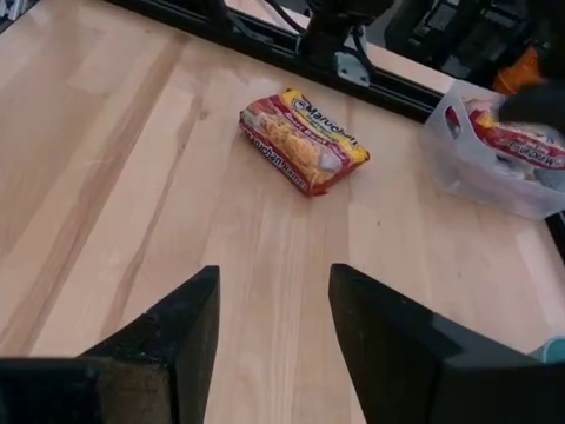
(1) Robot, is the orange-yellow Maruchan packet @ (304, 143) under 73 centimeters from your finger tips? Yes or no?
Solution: Yes
